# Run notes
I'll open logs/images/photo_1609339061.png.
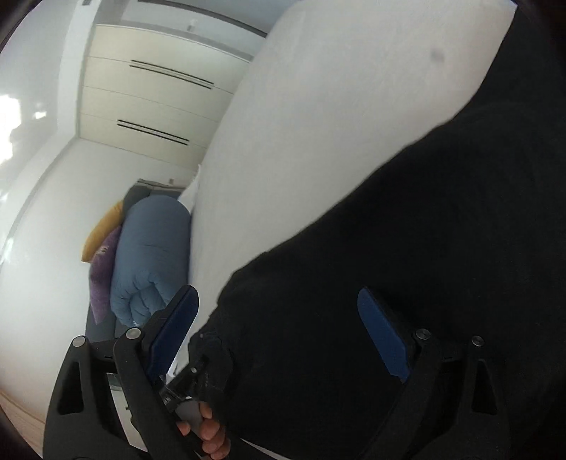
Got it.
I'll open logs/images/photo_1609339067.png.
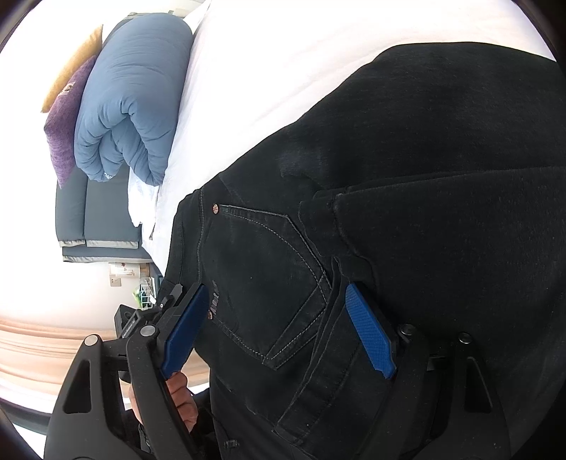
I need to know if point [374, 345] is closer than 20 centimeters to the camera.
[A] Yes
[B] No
A

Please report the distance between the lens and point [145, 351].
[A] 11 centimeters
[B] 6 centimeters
B

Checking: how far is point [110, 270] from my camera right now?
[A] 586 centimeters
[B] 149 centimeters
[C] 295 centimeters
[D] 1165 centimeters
B

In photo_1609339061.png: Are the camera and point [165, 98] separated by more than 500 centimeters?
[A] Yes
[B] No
B

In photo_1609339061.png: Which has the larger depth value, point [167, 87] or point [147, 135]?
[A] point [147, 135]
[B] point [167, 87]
A

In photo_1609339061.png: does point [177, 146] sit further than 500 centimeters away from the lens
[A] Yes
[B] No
B

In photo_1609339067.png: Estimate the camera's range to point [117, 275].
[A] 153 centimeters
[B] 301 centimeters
A

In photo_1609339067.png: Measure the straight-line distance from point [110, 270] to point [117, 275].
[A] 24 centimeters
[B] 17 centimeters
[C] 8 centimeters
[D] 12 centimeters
C

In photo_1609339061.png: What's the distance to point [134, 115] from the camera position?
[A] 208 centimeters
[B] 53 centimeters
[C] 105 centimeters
A

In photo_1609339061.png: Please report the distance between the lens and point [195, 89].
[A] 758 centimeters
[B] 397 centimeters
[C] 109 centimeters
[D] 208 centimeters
D

